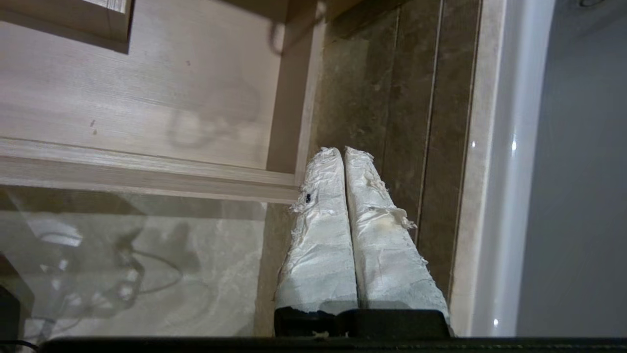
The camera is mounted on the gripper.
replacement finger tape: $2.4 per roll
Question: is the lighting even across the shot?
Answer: No, it's uneven, with shadows and some bright reflections.

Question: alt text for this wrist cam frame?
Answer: Two white, tape-wrapped gripper fingers point toward a pale wood cabinet or drawer interior, with brown tile alongside.

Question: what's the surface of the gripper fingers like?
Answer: wrinkled, with frayed edges

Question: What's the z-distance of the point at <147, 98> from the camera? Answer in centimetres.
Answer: 47.4

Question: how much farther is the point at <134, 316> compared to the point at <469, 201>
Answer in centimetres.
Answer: 32.9

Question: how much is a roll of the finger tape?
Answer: $2.4 per roll

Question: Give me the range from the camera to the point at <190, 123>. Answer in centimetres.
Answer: 50.7

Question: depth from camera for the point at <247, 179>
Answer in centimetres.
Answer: 44.3

